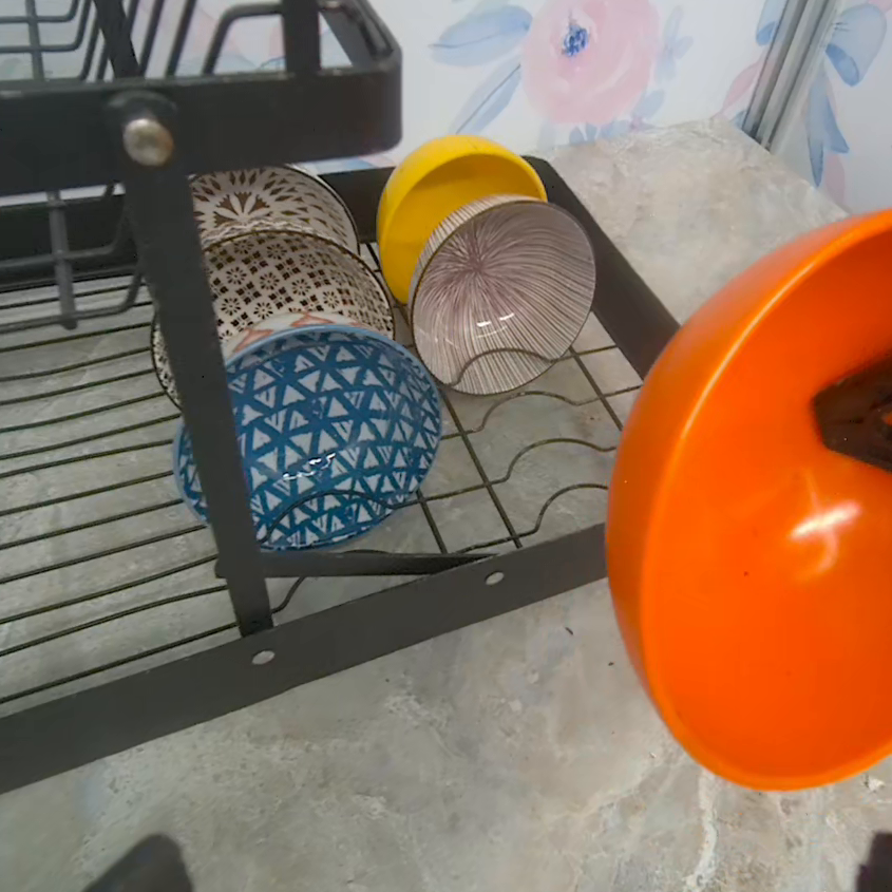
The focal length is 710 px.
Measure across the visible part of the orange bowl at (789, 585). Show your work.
True span ≈ 11.2 cm
Edge pixels: (820, 786), (835, 223)
Span in the image = √((835 − 820)² + (786 − 223)²) = 563 px
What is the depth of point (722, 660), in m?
0.166
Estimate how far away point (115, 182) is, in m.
0.136
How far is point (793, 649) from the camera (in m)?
0.174
